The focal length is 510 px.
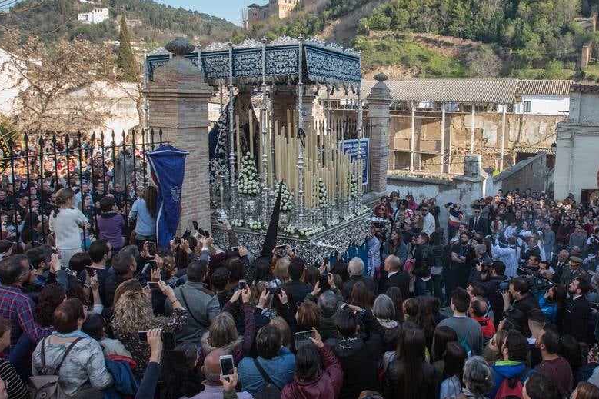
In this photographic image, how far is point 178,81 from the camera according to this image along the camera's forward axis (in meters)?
6.63

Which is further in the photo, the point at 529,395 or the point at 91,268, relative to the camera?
the point at 91,268

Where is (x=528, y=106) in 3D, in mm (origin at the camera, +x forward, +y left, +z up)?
(27658, -13426, 5447)

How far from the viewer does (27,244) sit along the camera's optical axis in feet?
20.0

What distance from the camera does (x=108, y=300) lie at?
4.37 metres

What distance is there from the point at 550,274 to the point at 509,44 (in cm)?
4101

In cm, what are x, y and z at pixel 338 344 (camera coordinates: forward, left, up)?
(342, -28, -95)

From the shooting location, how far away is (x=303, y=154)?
8.03 m

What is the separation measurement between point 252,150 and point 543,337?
745 cm

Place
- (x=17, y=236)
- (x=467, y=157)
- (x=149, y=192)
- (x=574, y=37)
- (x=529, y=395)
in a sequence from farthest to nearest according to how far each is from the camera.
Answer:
(x=574, y=37), (x=467, y=157), (x=149, y=192), (x=17, y=236), (x=529, y=395)

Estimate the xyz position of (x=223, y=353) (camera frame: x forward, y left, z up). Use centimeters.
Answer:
(315, 42, -88)

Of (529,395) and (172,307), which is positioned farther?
(172,307)

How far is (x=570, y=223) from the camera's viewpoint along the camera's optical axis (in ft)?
30.2

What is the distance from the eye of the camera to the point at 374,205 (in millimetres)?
10927

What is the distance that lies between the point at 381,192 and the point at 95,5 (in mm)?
58449

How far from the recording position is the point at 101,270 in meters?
4.54

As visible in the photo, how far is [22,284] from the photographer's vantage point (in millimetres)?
3905

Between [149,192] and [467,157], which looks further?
[467,157]

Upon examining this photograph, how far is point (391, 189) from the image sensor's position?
1389cm

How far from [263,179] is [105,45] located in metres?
16.4

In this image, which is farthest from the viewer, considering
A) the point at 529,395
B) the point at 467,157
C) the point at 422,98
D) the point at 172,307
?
the point at 422,98

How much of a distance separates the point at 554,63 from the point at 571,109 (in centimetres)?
2473

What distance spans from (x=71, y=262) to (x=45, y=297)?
1.19 m
